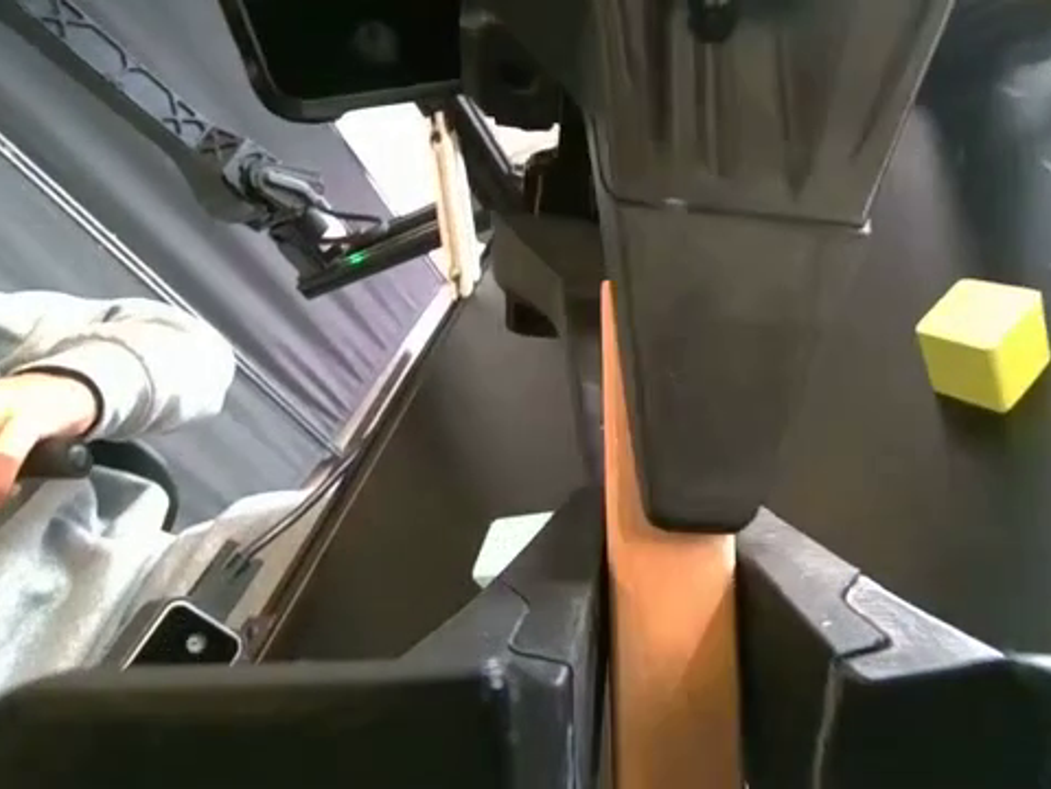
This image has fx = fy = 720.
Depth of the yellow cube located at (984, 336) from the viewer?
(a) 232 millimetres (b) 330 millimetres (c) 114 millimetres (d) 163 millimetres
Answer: a
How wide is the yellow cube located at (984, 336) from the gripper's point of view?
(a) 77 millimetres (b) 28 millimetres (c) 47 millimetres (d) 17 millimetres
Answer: c
